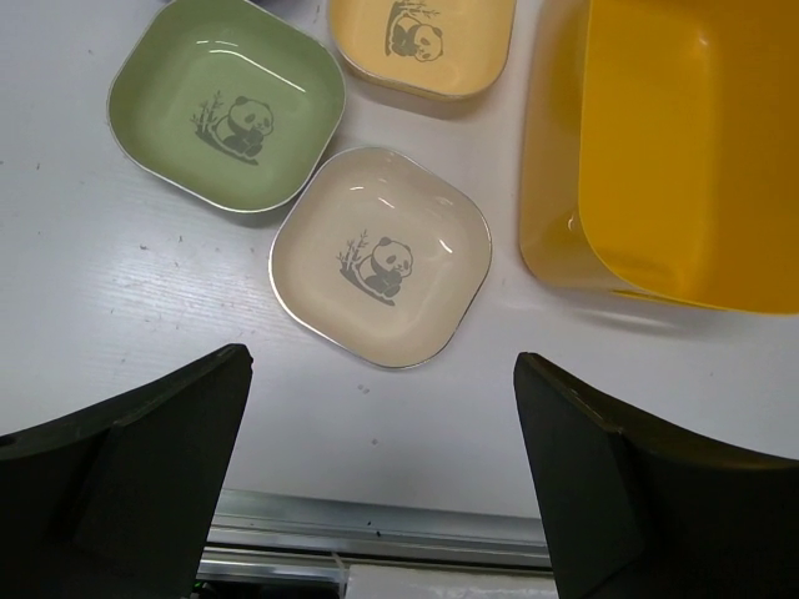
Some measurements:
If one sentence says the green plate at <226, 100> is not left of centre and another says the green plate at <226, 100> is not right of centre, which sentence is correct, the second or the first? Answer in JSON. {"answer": "the second"}
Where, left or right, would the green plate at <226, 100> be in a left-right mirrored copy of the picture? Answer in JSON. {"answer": "right"}
